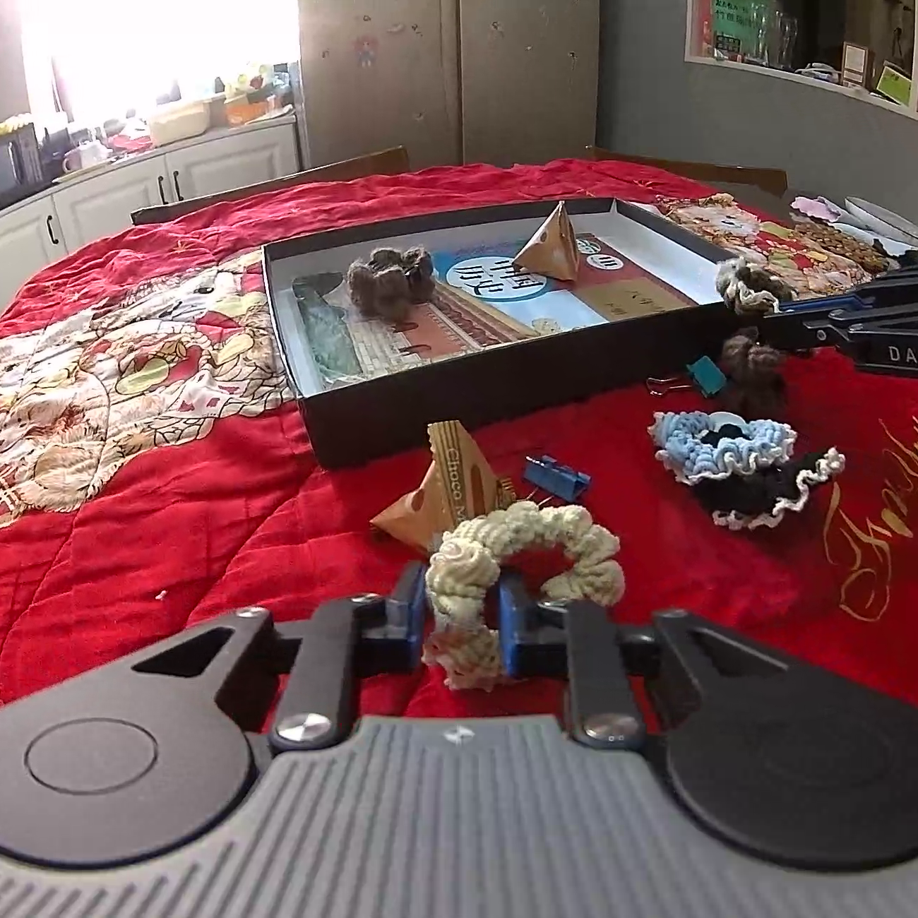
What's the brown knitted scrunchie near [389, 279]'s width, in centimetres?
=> 5.5 cm
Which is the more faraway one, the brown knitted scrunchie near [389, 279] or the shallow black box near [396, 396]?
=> the brown knitted scrunchie
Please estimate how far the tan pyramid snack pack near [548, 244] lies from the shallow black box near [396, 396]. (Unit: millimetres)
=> 196 mm
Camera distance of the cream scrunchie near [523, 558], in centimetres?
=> 15.5 cm
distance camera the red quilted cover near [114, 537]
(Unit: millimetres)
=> 197 mm
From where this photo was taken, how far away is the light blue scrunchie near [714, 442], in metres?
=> 0.204 m
